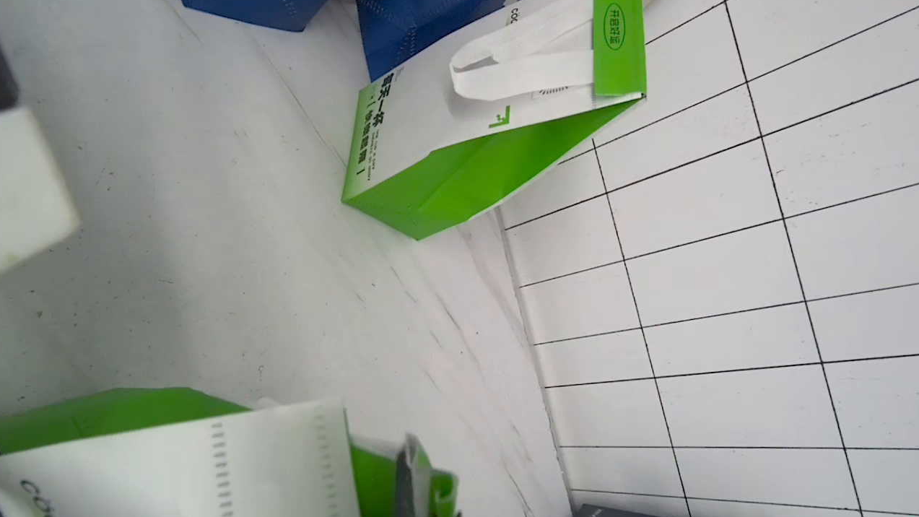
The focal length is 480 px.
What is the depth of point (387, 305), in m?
0.478
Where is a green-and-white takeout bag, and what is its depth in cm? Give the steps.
Pixel: (466, 123)
Edge pixels: (343, 198), (642, 16)
Size in pixels = √((642 - 343)² + (198 - 16)²) = 350 px
Actual size ≈ 27.3 cm
Distance = focal length · actual size / size in pixels = 480 · 27.3 / 350 = 37.4 cm
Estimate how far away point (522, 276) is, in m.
0.676
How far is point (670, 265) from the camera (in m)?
0.552
